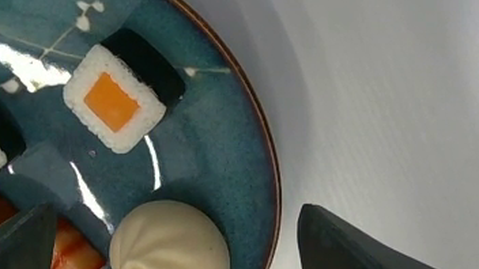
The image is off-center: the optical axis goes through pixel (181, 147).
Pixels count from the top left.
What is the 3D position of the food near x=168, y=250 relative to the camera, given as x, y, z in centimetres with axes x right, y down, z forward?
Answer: (-0.6, 4.4, 22.8)
